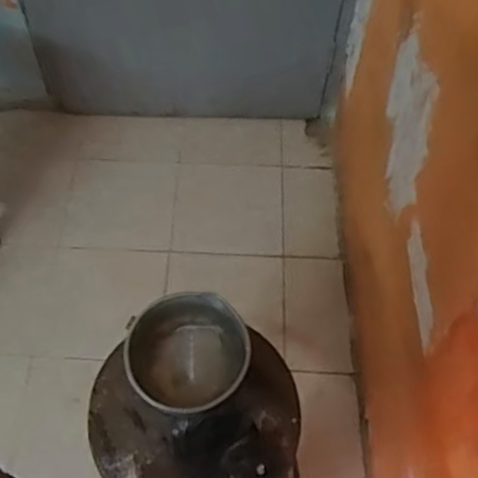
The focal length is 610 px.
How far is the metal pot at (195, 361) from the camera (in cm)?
93.2
